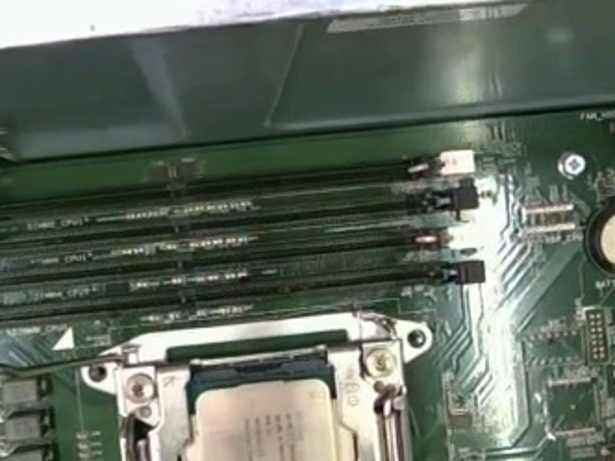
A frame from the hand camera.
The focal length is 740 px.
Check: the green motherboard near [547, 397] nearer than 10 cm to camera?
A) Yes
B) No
B)
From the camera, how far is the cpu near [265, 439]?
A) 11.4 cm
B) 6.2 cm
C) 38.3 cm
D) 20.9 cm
D)
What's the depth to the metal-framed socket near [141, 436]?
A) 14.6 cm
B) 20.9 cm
B)
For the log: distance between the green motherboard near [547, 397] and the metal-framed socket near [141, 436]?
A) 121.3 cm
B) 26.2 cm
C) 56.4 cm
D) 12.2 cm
D)
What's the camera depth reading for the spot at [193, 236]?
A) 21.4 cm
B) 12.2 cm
A)
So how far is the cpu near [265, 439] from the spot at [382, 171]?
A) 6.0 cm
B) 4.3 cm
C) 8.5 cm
C)
